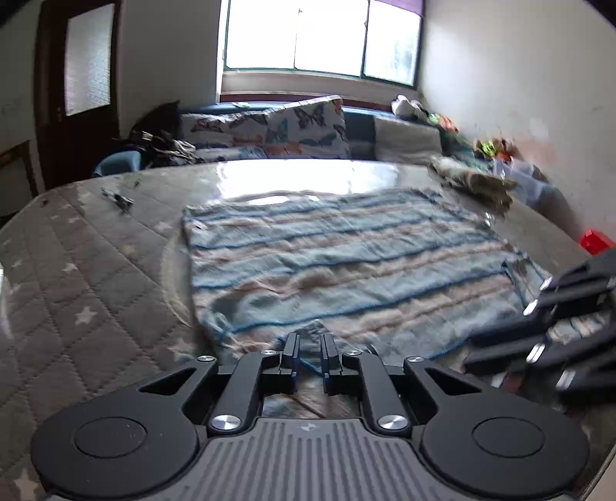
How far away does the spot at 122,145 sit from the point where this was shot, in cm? ~122.6 centimeters
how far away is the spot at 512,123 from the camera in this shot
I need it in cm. ~154.3 centimeters
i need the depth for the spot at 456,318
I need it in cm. ~22.1 centimeters
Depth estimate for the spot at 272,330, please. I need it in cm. ~19.5 centimeters
